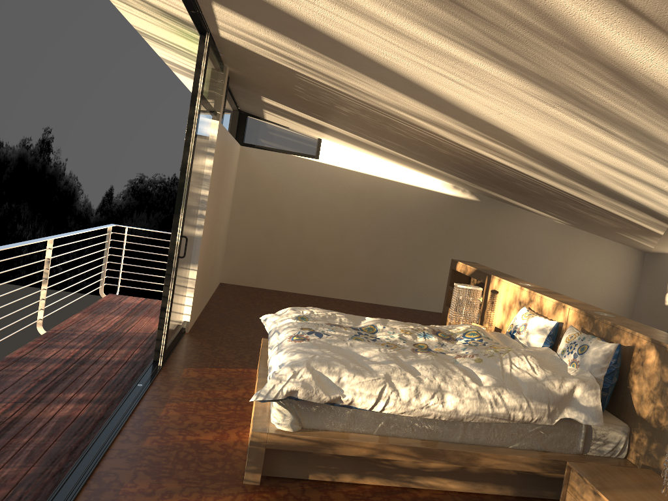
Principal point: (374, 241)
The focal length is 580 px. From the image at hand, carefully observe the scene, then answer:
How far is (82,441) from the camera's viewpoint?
2.96 m

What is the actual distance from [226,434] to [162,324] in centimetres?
136

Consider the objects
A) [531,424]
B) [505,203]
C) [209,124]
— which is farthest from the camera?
[505,203]

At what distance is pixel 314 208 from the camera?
331 inches

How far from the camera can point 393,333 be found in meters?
4.02

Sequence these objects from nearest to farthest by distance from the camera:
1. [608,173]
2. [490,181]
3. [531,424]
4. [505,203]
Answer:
1. [531,424]
2. [608,173]
3. [490,181]
4. [505,203]

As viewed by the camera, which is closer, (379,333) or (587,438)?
(587,438)

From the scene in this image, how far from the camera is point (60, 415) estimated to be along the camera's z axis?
322 cm

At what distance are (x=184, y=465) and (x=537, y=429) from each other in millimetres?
1871

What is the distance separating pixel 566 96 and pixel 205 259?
160 inches

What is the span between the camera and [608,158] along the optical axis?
3997mm

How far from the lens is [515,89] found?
313cm

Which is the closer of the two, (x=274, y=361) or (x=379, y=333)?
(x=274, y=361)

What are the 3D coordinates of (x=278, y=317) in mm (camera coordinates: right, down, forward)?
(-704, 556, 4246)

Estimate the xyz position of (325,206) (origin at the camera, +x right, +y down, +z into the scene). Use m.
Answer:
(-0.71, -0.52, 8.44)

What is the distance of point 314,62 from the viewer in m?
4.01

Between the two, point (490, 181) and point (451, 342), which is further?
point (490, 181)

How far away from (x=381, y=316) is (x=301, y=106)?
3.11 meters

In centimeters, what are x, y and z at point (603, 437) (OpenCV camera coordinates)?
(128, 110, 323)

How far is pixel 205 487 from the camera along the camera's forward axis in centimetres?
273

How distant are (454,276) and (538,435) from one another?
381 cm

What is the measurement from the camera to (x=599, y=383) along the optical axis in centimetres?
332

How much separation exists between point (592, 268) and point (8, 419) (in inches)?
323
